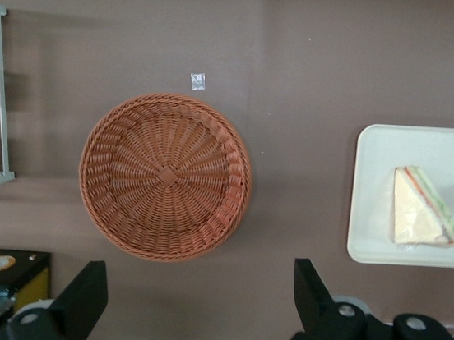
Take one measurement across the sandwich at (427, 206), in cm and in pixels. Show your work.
Actual span ≈ 12.2 cm
Edges: (427, 178), (428, 244)
Span in the image = √((428 - 427)² + (244 - 178)²) = 66 px
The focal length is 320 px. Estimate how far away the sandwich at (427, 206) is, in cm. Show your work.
Depth = focal length · actual span / span in the image = 320 · 12.2 / 66 = 59.2 cm
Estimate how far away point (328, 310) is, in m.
0.106
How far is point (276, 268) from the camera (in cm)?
61.5
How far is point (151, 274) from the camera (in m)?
0.617
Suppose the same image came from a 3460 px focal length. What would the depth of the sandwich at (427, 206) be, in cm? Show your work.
Depth = focal length · actual span / span in the image = 3460 · 12.2 / 66 = 639.6 cm
